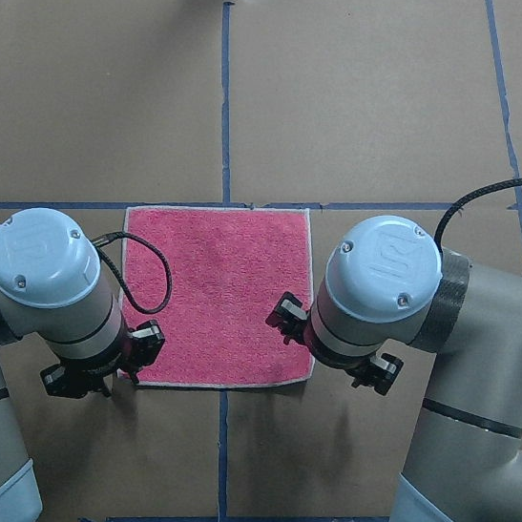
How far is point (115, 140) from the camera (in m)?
0.93
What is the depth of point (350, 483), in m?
0.77
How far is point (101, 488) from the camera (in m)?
0.77
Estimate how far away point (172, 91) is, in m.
0.96
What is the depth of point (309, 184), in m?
0.91
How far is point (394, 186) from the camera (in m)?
0.91
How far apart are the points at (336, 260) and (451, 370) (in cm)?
11.9
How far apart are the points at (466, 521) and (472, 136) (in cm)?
62.1
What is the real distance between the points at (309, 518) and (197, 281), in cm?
31.7
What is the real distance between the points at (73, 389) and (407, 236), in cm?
41.9
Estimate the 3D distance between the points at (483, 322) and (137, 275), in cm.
48.5
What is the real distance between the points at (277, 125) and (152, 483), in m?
0.51
